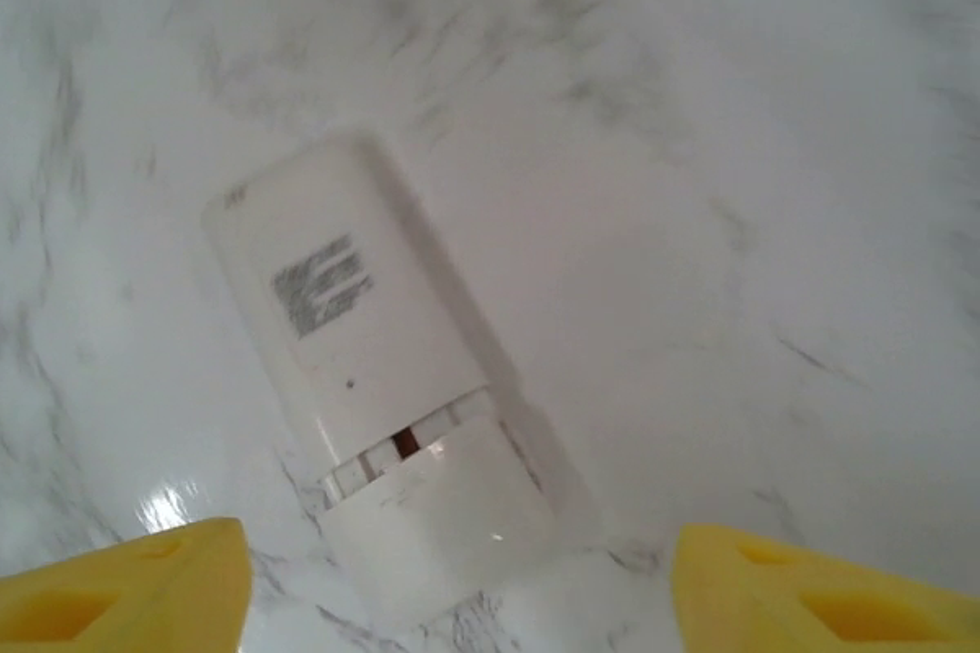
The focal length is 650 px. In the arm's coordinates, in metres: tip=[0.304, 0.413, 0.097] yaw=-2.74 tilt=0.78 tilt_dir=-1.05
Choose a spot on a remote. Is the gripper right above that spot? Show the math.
Remote: pixel (378, 366)
Where the gripper would land: (498, 544)
Gap right in the picture ≈ -0.031 m
Gap up in the picture ≈ 0.045 m
Picture right, in the arm's axes = (cos(yaw), sin(yaw)) = (cos(-2.74), sin(-2.74)) = (-0.920, -0.391)
Picture up, in the arm's axes = (-sin(yaw), cos(yaw)) = (0.391, -0.920)
Move = gap right · picture right + gap up · picture up = -0.031 · (-0.920, -0.391) + 0.045 · (0.391, -0.920) = (0.046, -0.029) m
New position = tip + move = (0.304, 0.413) + (0.046, -0.029) = (0.350, 0.384) m
Distance to move = √(0.046² + (-0.029)²) = 0.054 m
Lined up (within 0.02 m)? 0.054 ≥ 0.02, so no
